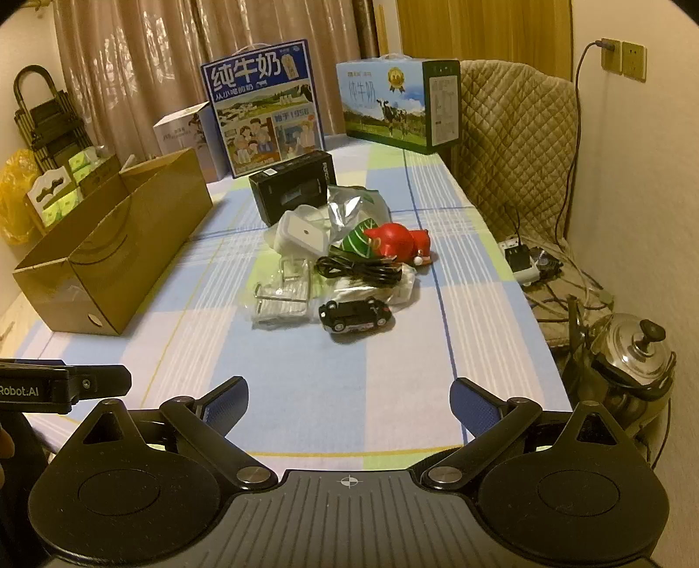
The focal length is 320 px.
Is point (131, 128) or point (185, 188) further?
point (131, 128)

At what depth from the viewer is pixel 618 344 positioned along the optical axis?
1.342 feet

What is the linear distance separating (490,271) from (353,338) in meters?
0.174

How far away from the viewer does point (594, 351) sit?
0.419 metres

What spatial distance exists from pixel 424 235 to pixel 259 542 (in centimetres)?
34.6

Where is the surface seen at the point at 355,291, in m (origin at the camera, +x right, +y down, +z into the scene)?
(0.006, -0.010, 0.324)

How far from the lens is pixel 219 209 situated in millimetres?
569

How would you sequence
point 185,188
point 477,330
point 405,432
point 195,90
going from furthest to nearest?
point 195,90, point 185,188, point 477,330, point 405,432

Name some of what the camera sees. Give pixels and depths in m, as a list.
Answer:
- toy car (355, 315): 0.299 m

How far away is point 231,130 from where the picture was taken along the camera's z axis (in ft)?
1.966

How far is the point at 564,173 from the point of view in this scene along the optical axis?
29.53 inches

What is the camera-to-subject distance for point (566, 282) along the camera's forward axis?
740 millimetres

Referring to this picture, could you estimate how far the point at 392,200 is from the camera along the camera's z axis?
49.6cm

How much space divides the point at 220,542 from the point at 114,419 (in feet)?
0.166

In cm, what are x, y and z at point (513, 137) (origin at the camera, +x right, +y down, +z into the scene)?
(43.8, -43.8, 71.3)

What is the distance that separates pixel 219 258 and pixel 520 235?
835mm

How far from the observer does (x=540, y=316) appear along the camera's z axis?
0.678m

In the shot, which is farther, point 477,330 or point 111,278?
point 111,278
